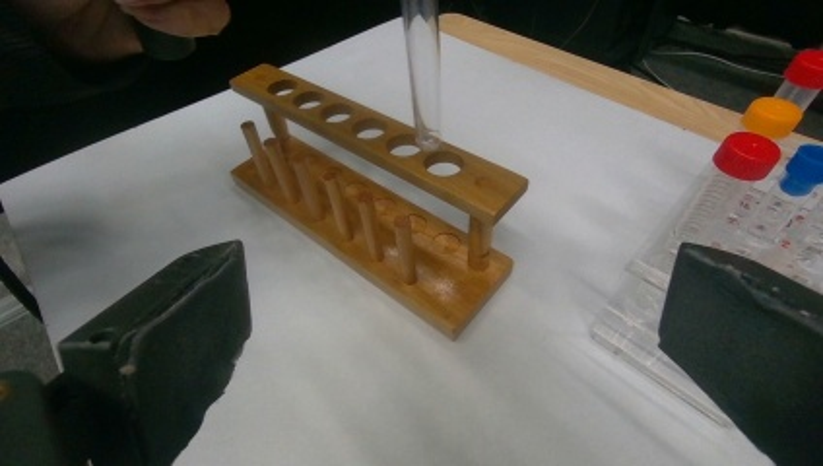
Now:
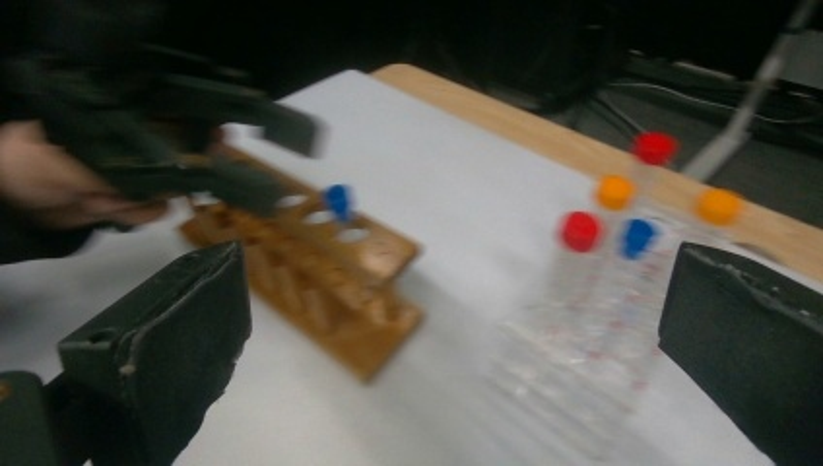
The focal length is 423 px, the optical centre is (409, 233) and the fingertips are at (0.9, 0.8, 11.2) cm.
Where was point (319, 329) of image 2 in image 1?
[398, 277]
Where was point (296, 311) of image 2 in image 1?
[371, 257]
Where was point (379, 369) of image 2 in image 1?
[468, 322]
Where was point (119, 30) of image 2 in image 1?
out of view
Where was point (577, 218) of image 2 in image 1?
[745, 139]
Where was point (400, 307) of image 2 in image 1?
[488, 256]
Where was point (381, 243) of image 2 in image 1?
[481, 178]
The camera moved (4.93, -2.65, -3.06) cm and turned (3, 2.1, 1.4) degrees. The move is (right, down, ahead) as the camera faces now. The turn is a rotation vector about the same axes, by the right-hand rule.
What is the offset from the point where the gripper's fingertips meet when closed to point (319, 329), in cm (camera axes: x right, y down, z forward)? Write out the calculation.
Match in image 1: (398, 277)
Lens distortion: small
Without the rotation = (398, 277) rotated by (-3, -2.1, -1.4) degrees = (384, 300)
Disparity in x = 384 - 319 = 65 px
Pixels from centre = 384 - 409 = -25 px
Depth = (focal length * move right - pixels from centre * move ahead) / disparity = (423 * 4.93 - (-25) * (-3.06)) / 65 = (2085.39 - 76.5) / 65 = 2008.89 / 65 = 30.9 cm
Right of the camera = (x - centre x) * depth / focal length = (319 - 409) * 30.9 / 423 = -6.6 cm
Down from the camera = (y - centre y) * depth / focal length = (329 - 233) * 30.9 / 423 = 7.0 cm
Offset = (right, down, depth) - fingertips = (-6.6, 7.0, 30.9) - (0.9, 0.8, 11.2) = (-7.5, 6.2, 19.7) cm
Is that point where the fingertips would close? no
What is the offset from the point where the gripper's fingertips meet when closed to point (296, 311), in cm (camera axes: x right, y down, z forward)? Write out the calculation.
Match in image 1: (371, 257)
Lens distortion: small
Without the rotation = (371, 257) rotated by (-3, -2.1, -1.4) degrees = (356, 281)
Disparity in x = 356 - 296 = 60 px
Pixels from centre = 356 - 409 = -53 px
Depth = (focal length * move right - pixels from centre * move ahead) / disparity = (423 * 4.93 - (-53) * (-3.06)) / 60 = (2085.39 - 162.18) / 60 = 1923.21 / 60 = 32.1 cm
Right of the camera = (x - centre x) * depth / focal length = (296 - 409) * 32.1 / 423 = -8.6 cm
Down from the camera = (y - centre y) * depth / focal length = (311 - 233) * 32.1 / 423 = 5.9 cm
Offset = (right, down, depth) - fingertips = (-8.6, 5.9, 32.1) - (0.9, 0.8, 11.2) = (-9.5, 5.1, 20.9) cm
Is that point where the fingertips would close? no
